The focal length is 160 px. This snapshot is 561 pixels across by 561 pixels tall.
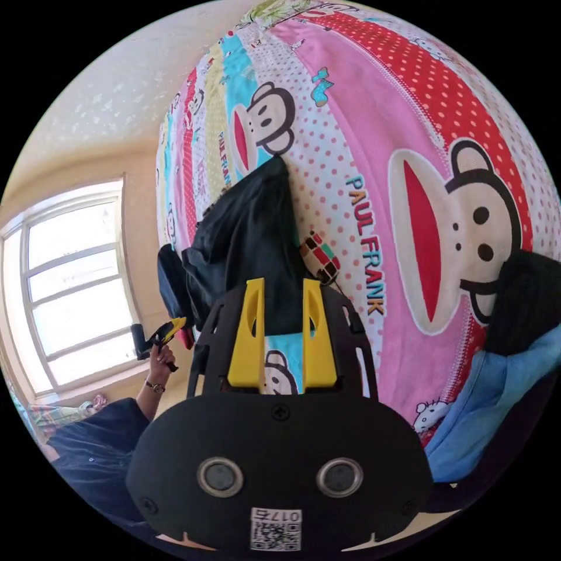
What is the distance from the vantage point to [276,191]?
22.4 cm

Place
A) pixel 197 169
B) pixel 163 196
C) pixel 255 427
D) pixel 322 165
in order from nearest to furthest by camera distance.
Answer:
pixel 255 427
pixel 322 165
pixel 197 169
pixel 163 196

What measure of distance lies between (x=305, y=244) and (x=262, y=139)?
0.726ft

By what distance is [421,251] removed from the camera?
5.45 inches

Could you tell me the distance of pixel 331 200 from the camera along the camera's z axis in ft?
0.657

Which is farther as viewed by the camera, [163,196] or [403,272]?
[163,196]

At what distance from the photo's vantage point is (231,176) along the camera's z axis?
0.309 m

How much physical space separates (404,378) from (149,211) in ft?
6.083

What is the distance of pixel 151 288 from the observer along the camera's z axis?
122.0cm

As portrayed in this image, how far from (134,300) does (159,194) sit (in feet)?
3.176

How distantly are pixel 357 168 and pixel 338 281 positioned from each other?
6.07 inches

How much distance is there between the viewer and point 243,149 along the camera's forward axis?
0.875 feet

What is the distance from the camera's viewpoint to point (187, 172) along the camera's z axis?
459 millimetres

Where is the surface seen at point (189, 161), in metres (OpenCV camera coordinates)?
(-0.333, -0.447, 0.438)

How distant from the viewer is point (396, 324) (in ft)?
0.567

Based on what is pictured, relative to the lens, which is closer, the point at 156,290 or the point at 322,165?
the point at 322,165

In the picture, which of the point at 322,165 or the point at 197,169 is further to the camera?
the point at 197,169

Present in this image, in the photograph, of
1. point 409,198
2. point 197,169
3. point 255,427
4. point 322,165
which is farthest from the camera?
point 197,169

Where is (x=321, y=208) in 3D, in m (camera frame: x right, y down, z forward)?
(0.057, -0.108, 0.214)

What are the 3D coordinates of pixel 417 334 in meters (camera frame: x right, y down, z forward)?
(0.167, 0.061, 0.153)

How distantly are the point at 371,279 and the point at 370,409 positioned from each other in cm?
17.6

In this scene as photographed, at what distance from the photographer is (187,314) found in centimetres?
58.9

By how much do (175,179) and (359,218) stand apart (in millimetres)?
794
